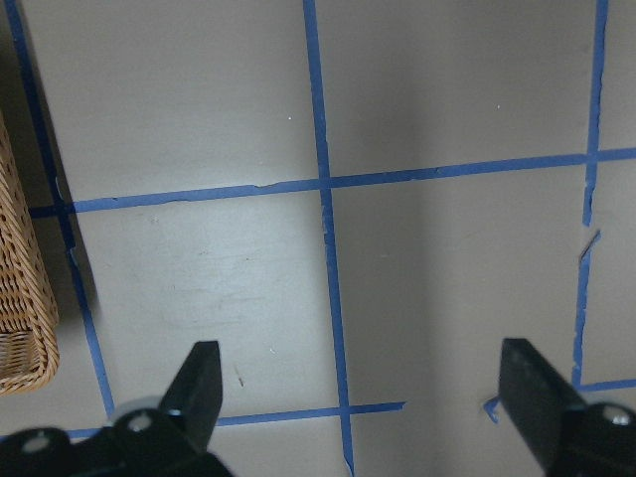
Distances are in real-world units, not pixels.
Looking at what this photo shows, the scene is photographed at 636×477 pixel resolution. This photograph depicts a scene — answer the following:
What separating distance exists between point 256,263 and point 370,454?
244 mm

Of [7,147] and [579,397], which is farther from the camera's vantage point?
[7,147]

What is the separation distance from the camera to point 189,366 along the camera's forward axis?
0.410 feet

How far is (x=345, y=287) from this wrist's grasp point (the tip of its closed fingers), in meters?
0.286

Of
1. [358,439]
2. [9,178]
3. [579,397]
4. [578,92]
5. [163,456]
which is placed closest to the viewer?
[163,456]

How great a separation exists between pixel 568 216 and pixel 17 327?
1.705 ft

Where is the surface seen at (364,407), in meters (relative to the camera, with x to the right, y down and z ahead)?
(0.039, 0.177, 0.482)

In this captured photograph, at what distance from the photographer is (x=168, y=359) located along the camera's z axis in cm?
46.3

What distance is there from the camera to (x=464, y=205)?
0.424m

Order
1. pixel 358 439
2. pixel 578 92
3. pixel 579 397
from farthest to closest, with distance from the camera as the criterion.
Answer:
pixel 358 439 > pixel 578 92 > pixel 579 397

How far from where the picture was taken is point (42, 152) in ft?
1.328

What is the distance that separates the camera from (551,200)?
0.424 meters

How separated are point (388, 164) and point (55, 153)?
292 mm

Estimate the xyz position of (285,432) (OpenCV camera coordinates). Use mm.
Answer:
(-43, 206, 489)

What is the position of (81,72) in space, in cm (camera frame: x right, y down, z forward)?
(-20.4, -13.8, 38.7)

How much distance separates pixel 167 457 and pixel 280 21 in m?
0.366

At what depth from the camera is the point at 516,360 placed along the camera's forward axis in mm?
132

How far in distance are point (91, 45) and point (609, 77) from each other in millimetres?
435

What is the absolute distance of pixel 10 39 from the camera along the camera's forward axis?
0.379 meters

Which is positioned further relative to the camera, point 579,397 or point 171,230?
point 171,230

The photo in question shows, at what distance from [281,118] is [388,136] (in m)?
0.094

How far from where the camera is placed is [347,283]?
44.4 cm

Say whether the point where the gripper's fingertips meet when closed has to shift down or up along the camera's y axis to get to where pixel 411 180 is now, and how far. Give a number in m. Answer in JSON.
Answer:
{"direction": "up", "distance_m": 0.089}

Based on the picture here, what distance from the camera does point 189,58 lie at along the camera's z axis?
386 millimetres

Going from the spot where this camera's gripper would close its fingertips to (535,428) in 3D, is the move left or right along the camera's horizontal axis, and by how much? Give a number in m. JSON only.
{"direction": "right", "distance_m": 0.042}

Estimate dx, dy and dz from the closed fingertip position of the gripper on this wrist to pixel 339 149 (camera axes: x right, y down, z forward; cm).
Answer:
(0.0, -11.5, 25.0)

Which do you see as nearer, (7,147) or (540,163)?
(7,147)
